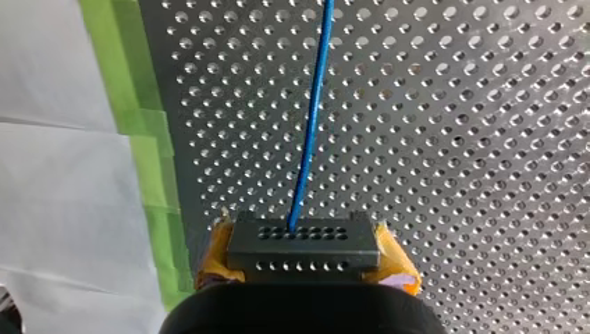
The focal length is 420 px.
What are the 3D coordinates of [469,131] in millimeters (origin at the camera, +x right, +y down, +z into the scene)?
(140, -38, 340)

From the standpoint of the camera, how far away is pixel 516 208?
0.369 metres

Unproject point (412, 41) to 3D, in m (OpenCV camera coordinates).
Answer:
(0.085, -0.101, 0.309)

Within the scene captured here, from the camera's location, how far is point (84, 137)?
406 mm

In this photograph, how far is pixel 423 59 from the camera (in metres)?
0.314

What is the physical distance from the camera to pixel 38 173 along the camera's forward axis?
449 mm

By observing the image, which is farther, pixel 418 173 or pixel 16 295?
pixel 16 295

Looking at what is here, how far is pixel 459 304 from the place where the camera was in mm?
443

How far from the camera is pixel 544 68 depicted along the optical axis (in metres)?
0.304

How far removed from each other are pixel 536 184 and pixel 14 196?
0.541 metres

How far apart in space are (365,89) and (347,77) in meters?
0.018

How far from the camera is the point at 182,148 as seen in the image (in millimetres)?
392

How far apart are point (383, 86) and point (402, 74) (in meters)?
0.017

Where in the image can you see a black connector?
[304,241]

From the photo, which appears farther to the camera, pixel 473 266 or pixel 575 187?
pixel 473 266

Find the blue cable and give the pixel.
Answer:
(311, 131)

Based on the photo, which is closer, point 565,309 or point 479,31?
point 479,31

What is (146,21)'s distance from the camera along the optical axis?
0.334 metres

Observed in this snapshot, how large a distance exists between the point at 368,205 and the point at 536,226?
14.9 cm
